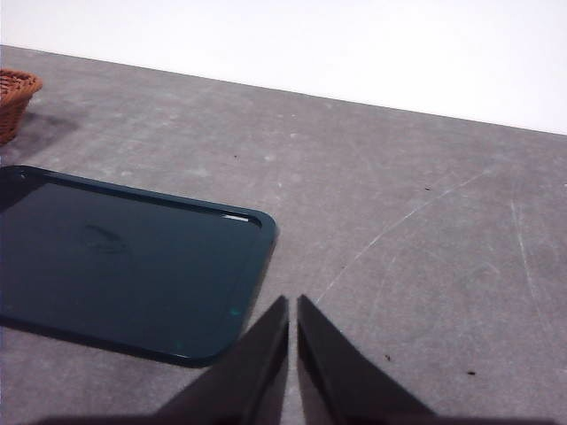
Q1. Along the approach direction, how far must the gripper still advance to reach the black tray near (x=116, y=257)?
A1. Something like 16.4 centimeters.

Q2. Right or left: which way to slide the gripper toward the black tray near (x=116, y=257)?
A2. Left, that's it.

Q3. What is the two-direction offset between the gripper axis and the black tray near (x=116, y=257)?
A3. Move the gripper 13.1 centimeters left and 6.9 centimeters down.

